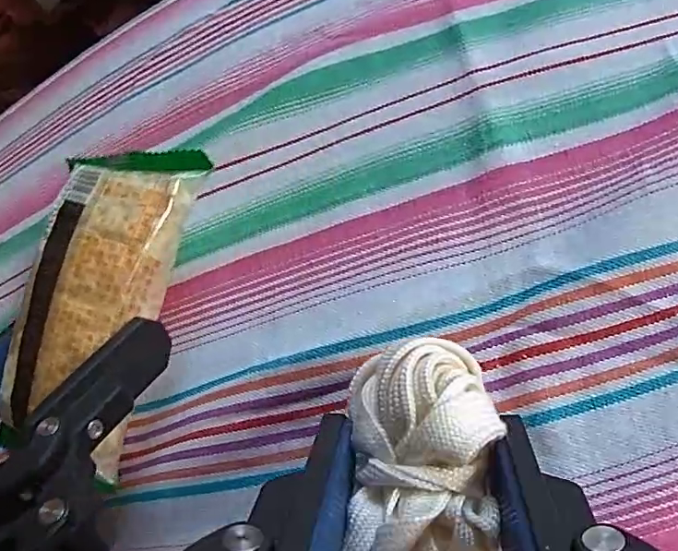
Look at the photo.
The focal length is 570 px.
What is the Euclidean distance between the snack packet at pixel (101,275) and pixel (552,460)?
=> 5 inches
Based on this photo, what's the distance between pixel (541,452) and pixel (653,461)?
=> 1 inch
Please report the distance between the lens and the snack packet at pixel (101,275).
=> 6 inches
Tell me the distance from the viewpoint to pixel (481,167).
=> 6 inches
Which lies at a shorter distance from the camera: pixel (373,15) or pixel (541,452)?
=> pixel (541,452)
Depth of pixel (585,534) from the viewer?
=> 3 inches
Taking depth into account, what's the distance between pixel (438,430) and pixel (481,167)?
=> 3 inches
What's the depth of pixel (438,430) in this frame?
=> 4 inches
